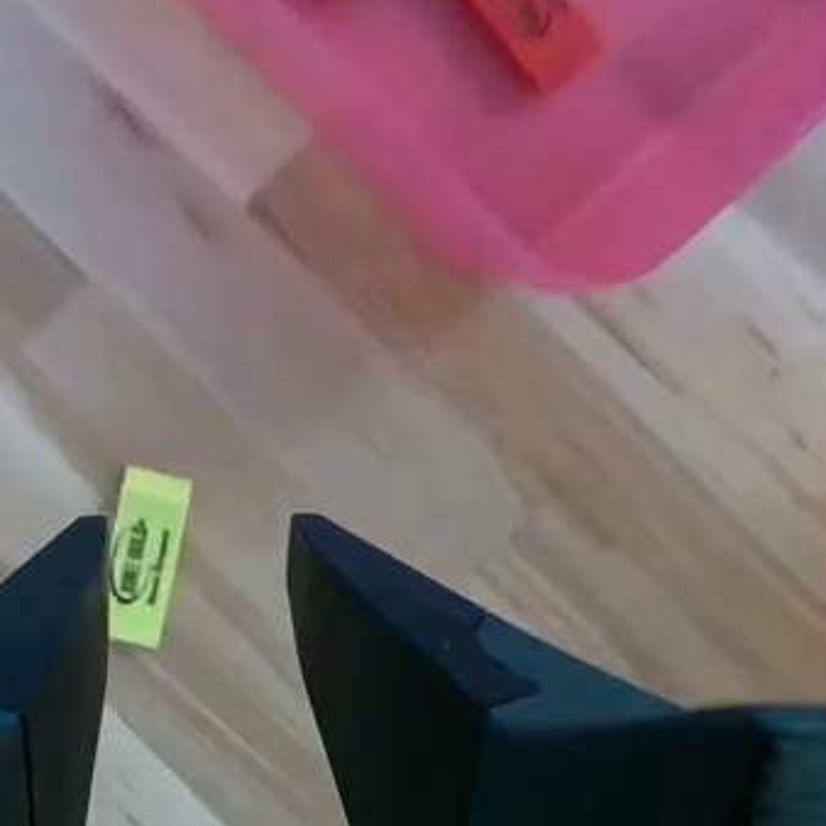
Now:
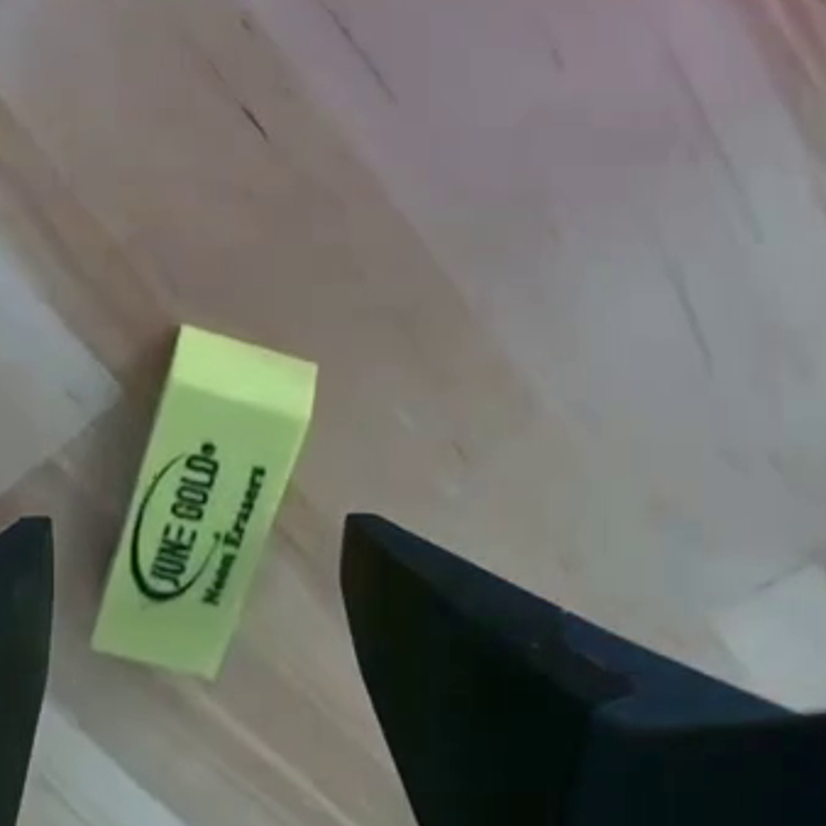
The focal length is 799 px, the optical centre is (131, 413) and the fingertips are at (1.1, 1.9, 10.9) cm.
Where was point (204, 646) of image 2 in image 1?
[150, 630]
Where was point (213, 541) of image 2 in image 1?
[149, 569]
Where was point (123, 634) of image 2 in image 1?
[109, 623]
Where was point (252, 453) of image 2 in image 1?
[162, 522]
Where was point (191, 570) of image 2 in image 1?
[140, 586]
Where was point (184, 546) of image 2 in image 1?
[135, 573]
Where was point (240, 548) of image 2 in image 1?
[162, 573]
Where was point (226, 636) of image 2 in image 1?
[160, 623]
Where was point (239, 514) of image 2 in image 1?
[159, 555]
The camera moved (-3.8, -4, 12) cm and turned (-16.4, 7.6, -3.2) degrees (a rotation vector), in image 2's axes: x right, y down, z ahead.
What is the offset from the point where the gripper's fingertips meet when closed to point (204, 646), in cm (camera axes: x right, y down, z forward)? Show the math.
Match in image 1: (150, 630)
Lens distortion: small
Without the rotation = (150, 630) rotated by (16.4, -7.6, 3.2) degrees = (39, 394)
Shift in y = 394 - 646 = -252 px
Pixels from centre = 394 - 413 = -19 px
Depth = (focal length * move down - pixels from centre * move ahead) / shift = (799 * (-4) - (-19) * 12) / (-252) = (-3196 - (-228)) / (-252) = -2968 / (-252) = 11.8 cm
Right of the camera = (x - centre x) * depth / focal length = (204 - 131) * 11.8 / 799 = 1.1 cm
Down from the camera = (y - centre y) * depth / focal length = (646 - 413) * 11.8 / 799 = 3.4 cm
From the fingertips = (right, down, depth) - fingertips = (1.1, 3.4, 11.8) - (1.1, 1.9, 10.9) = (0.0, 1.5, 0.9) cm
Between the fingers? no
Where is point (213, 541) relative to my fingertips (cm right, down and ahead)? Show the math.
Match in image 1: (149, 569)
Lens distortion: small
Without the rotation = (149, 569) rotated by (16.4, -7.6, 3.2) degrees = (40, 336)
Shift in y = 336 - 541 = -205 px
Pixels from centre = 336 - 413 = -77 px
Depth = (focal length * move down - pixels from centre * move ahead) / shift = (799 * (-4) - (-77) * 12) / (-205) = (-3196 - (-924)) / (-205) = -2272 / (-205) = 11.1 cm
Right of the camera = (x - centre x) * depth / focal length = (213 - 131) * 11.1 / 799 = 1.1 cm
Down from the camera = (y - centre y) * depth / focal length = (541 - 413) * 11.1 / 799 = 1.8 cm
From the fingertips = (right, down, depth) - fingertips = (1.1, 1.8, 11.1) - (1.1, 1.9, 10.9) = (0.0, -0.1, 0.2) cm
Between the fingers? yes
